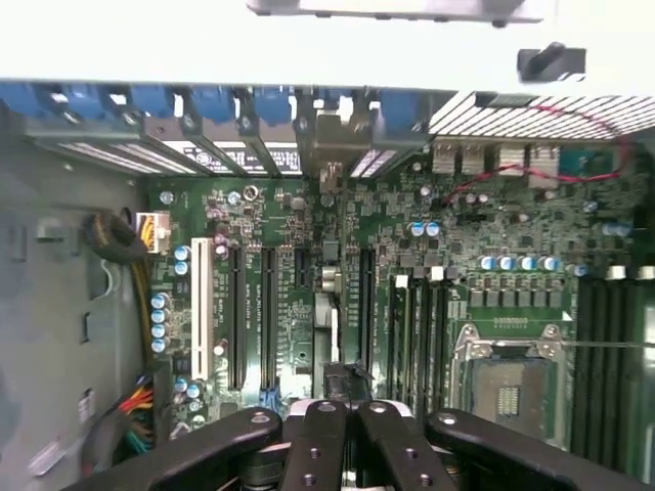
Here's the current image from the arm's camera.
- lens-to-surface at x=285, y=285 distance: 10.0 inches
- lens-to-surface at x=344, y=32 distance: 4.0 inches
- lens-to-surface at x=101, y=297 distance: 8.2 inches
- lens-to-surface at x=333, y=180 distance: 9.6 inches
